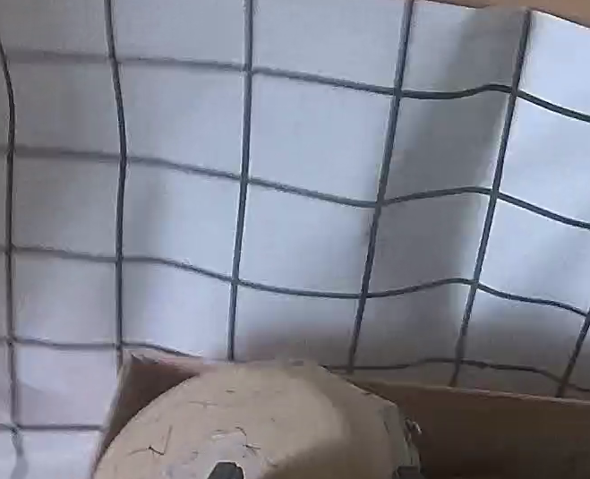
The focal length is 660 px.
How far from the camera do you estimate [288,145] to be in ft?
0.716

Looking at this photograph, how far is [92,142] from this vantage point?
234mm

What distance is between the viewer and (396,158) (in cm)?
21.5

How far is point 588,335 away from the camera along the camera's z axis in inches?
9.20

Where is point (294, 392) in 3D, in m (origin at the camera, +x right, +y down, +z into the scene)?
(0.000, 0.037, 0.162)

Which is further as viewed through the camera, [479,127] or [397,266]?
[397,266]

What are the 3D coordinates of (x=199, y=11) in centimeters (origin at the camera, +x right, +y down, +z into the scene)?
(-3.0, -7.2, 20.2)

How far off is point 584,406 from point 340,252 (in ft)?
0.323

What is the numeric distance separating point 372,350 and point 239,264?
0.061 metres

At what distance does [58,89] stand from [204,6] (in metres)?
0.063

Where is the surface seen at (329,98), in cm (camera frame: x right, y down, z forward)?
(1.1, -4.4, 20.7)

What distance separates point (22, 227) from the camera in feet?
0.816

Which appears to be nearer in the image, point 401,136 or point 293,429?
point 293,429

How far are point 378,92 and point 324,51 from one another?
0.021m

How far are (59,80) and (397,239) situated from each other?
131 millimetres

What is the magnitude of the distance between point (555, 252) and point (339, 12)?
0.111 meters

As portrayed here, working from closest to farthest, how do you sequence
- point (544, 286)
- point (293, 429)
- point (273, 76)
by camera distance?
1. point (293, 429)
2. point (273, 76)
3. point (544, 286)

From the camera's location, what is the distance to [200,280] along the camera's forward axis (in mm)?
248

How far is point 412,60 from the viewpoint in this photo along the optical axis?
0.197 meters

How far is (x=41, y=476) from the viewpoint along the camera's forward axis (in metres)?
0.267

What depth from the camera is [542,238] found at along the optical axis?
0.226 metres

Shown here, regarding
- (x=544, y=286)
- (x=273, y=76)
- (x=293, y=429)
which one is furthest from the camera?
(x=544, y=286)
